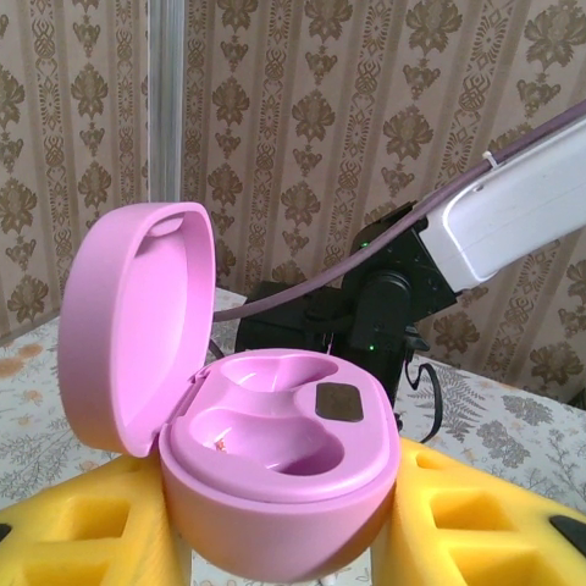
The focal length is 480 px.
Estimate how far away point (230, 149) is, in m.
0.783
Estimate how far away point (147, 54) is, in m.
0.742
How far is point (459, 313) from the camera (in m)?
0.711
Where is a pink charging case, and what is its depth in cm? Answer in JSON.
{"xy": [280, 448], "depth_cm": 8.0}
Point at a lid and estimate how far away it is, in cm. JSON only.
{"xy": [136, 320], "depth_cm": 8.7}
